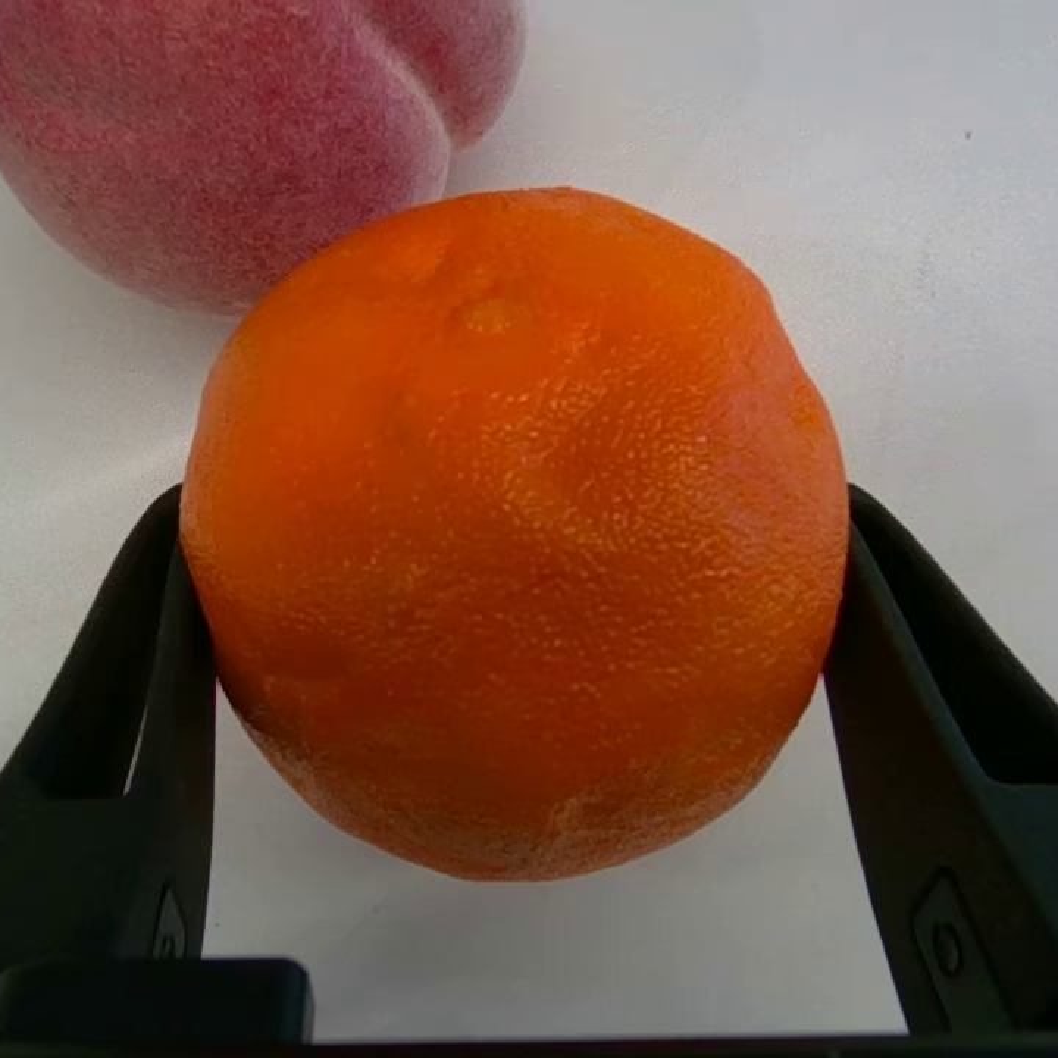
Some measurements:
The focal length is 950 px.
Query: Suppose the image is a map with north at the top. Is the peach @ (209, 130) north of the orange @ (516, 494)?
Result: yes
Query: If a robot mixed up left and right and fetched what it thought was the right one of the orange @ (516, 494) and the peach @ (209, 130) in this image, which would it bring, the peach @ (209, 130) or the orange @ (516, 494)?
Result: the peach
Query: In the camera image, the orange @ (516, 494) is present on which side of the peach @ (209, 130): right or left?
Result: right
